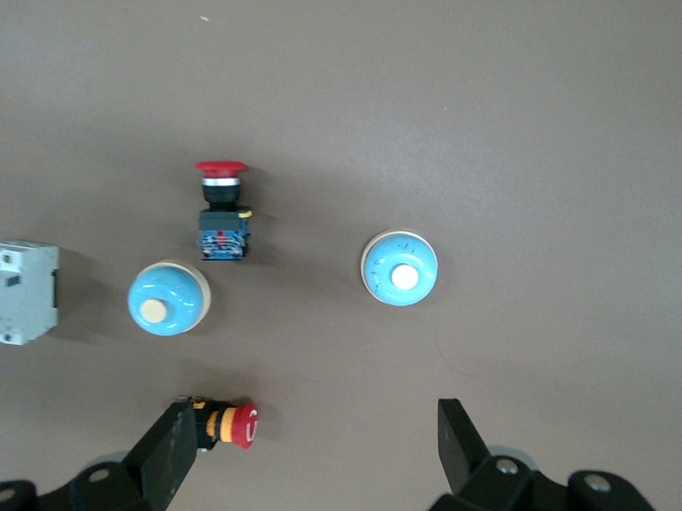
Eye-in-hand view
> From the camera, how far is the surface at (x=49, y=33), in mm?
321mm
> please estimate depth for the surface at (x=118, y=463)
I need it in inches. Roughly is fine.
4in
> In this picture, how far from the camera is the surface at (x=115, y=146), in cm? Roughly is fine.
34cm
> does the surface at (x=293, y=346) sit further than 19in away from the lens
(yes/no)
no
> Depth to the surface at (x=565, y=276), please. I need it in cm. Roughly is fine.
36cm
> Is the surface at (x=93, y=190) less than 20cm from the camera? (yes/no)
no
